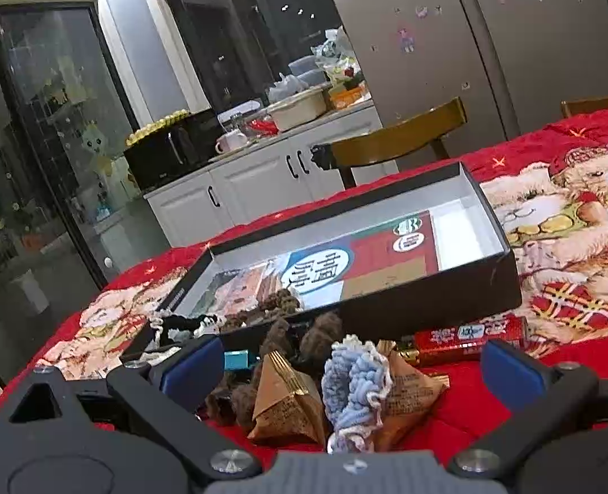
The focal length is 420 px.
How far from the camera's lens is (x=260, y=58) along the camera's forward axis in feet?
7.08

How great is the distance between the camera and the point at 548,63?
43.33 inches

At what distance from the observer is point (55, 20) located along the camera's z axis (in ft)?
6.04

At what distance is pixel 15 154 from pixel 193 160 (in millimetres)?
908

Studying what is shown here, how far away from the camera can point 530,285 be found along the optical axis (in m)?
0.24

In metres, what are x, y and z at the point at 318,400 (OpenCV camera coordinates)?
(0.006, 0.082, 0.215)

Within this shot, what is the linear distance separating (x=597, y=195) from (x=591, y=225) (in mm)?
55

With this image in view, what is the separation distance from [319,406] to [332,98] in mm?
1808

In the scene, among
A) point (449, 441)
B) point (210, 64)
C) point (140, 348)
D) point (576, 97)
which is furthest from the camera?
point (210, 64)

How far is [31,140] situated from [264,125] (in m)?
1.16

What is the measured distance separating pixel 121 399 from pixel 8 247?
1879 millimetres

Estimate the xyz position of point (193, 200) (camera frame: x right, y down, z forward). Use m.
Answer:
(-0.564, -0.232, 2.094)

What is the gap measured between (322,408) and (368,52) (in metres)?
1.28

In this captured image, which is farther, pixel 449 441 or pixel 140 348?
pixel 140 348

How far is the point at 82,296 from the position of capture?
1.82 meters

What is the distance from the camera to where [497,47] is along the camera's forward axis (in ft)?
3.72

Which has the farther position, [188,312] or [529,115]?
[529,115]

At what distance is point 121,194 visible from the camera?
2250 mm

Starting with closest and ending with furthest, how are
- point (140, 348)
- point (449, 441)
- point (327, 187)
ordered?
1. point (449, 441)
2. point (140, 348)
3. point (327, 187)

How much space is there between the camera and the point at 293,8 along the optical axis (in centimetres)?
198.1

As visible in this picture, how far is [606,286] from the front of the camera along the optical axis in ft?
0.68

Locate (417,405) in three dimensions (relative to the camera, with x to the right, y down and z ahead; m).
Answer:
(0.054, 0.078, 0.192)

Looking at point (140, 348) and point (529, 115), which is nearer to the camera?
point (140, 348)
